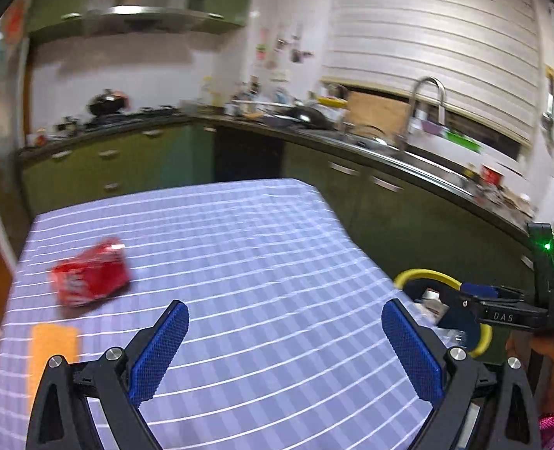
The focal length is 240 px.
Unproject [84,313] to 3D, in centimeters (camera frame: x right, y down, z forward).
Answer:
(-24.2, 10.6, 21.0)

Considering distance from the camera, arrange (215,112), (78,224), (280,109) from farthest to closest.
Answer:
(215,112) > (280,109) > (78,224)

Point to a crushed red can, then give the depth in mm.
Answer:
(90,275), 212 mm

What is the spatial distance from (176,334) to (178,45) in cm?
229.2

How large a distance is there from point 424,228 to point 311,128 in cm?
79.9

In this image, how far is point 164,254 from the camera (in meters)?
0.334

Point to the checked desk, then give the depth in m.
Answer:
(269, 254), 0.365 m

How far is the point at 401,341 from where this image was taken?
0.269ft

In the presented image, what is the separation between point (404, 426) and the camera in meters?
0.142

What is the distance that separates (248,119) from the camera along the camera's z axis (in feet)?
4.262

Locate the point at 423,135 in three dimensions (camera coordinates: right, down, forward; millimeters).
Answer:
(773, -488, 1037)

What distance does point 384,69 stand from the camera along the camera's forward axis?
1.107m

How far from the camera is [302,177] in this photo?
1018mm

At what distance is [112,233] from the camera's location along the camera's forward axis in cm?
36.0

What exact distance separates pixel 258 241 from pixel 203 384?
24.6 centimetres

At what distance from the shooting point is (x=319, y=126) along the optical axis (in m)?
1.223

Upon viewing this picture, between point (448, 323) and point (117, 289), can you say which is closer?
point (117, 289)

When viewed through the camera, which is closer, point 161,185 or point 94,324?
point 94,324

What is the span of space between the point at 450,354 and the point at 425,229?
0.773 metres
